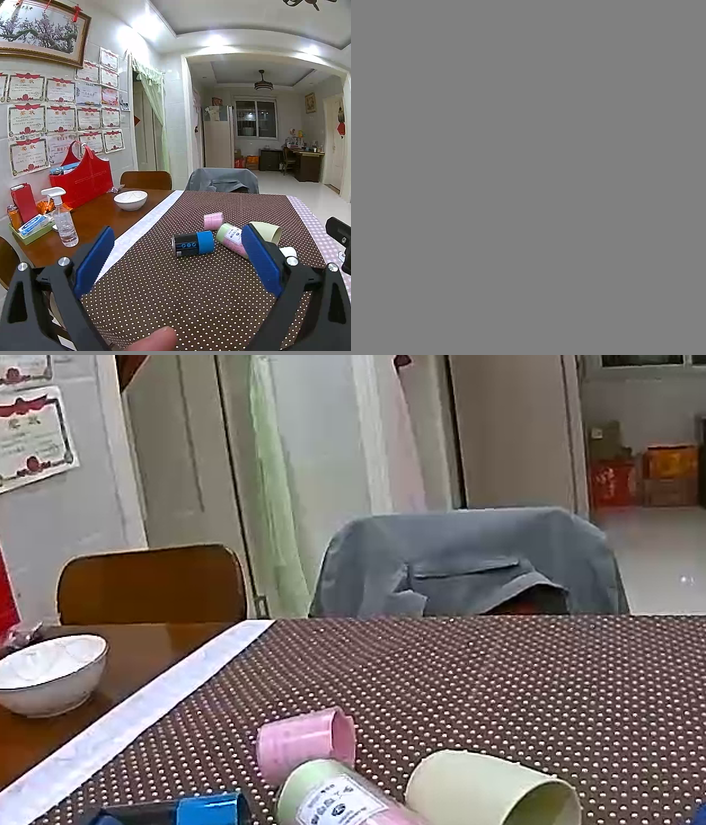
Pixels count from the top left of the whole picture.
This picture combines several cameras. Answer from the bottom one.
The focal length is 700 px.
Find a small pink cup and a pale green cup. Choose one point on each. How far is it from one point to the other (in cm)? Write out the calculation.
Small pink cup: at (305, 741), depth ≈ 54.2 cm
Pale green cup: at (495, 820), depth ≈ 39.2 cm
Difference in the image plane ≈ 13.3 cm
Depth difference = 54.2 - 39.2 = 15.0 cm
Total distance = √(difference in the image plane² + depth difference²) = √(13.3² + 15.0²) = 20.0 cm
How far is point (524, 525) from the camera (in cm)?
111.5
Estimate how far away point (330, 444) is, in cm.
251.9
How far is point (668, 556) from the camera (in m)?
3.484
